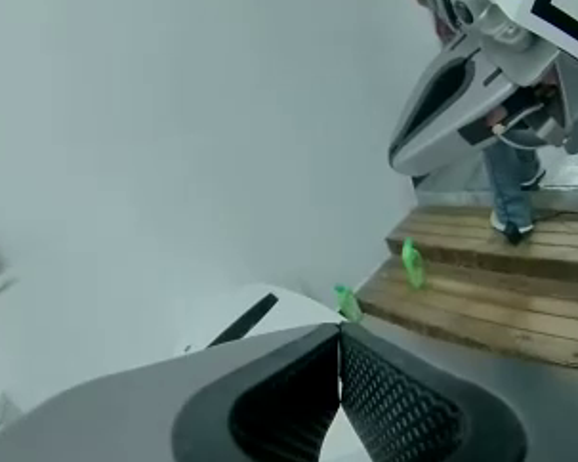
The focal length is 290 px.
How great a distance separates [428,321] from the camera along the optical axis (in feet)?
3.447

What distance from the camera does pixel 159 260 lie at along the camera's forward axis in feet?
3.002

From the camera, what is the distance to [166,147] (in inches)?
34.55

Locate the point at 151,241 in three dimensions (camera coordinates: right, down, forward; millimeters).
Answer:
(-429, 41, 895)

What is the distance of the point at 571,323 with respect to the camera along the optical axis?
2.233ft

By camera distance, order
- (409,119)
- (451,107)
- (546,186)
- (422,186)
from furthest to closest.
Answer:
(422,186) → (546,186) → (409,119) → (451,107)

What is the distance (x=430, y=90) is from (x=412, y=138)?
0.173 feet

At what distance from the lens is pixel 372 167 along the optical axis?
1.379 metres

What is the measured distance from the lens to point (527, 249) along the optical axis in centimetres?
91.5

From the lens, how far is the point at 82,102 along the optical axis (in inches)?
28.56

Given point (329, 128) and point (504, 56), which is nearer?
point (504, 56)

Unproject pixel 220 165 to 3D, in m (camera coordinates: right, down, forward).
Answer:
(-0.239, -0.220, 0.978)

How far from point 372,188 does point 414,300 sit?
58.1 centimetres

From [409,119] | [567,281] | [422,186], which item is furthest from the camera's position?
[422,186]

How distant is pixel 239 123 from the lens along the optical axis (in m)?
0.992

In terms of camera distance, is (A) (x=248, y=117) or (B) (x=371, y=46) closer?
(A) (x=248, y=117)

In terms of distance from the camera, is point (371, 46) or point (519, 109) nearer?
point (519, 109)

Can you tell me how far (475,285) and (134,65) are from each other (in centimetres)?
148.6

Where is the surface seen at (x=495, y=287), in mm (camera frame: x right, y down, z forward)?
(807, 257, 986)

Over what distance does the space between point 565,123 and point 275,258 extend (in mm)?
1061

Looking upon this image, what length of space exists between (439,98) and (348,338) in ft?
0.628

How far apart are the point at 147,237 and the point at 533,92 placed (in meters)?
0.968

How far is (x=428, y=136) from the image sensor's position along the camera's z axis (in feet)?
0.527
